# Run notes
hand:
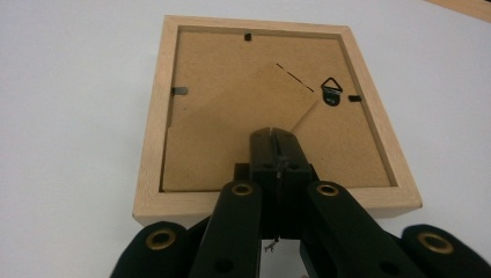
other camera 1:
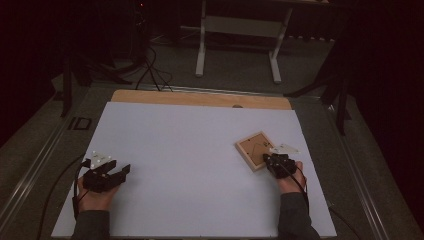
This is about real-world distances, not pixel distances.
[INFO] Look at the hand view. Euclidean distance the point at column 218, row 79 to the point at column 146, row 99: 4.8 centimetres.
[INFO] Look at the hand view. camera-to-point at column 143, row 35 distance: 18.4 centimetres.
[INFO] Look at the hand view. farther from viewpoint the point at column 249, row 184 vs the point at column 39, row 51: The point at column 39, row 51.
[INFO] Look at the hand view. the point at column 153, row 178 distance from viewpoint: 9.7 centimetres.
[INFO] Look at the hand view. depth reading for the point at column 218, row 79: 14.6 centimetres.
